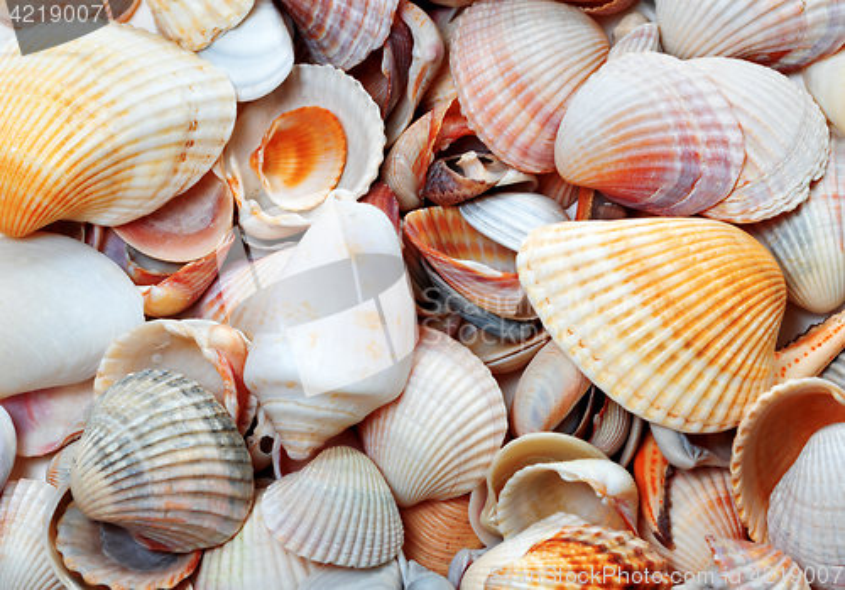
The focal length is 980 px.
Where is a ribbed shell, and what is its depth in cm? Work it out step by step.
Location: (659, 313)
Endpoints: (524, 249), (771, 364)
Span in pixels = √((771 − 524)² + (364 − 249)²) = 272 px
Actual span ≈ 4.2 cm
Depth = focal length × actual span ÷ span in pixels = 980 × 4.2 ÷ 272 = 15.1 cm
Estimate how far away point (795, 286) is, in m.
0.16
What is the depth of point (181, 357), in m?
0.17
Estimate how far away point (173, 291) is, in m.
0.16
